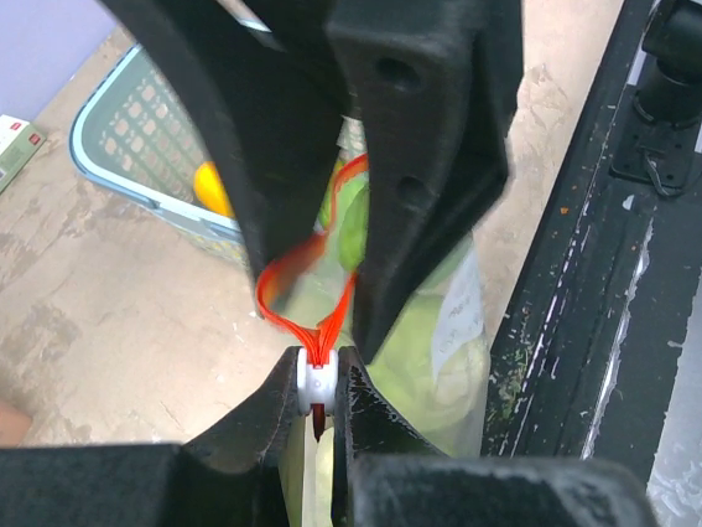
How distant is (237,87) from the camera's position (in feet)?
0.395

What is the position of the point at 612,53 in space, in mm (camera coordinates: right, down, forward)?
(313, -251, 577)

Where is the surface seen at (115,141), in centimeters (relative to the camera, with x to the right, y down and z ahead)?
(-21.6, -11.1, 44.1)

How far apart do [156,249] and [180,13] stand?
0.495 metres

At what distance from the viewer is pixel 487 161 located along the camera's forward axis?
12.4 cm

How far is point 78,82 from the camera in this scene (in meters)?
0.721

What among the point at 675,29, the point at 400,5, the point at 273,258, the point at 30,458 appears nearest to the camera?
the point at 30,458

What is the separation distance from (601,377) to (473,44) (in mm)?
413

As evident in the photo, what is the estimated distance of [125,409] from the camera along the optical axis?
47.3cm

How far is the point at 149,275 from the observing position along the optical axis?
0.541 meters

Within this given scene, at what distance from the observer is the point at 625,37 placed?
1.915 ft

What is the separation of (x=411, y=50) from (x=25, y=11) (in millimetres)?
795

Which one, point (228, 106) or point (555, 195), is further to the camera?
point (555, 195)

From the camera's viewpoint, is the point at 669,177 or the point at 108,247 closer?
the point at 669,177

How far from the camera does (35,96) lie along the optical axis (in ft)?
2.282

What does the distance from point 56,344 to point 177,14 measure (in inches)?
20.82

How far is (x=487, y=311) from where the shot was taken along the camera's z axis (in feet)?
1.503

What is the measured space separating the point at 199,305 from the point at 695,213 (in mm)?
503

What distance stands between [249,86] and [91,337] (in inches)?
19.12

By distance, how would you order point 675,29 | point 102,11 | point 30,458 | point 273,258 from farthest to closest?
point 102,11 → point 675,29 → point 273,258 → point 30,458

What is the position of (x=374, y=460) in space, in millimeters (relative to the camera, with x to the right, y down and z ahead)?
(2, 13, 33)

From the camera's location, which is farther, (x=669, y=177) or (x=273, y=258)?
(x=669, y=177)

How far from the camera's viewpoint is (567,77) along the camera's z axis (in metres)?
0.570
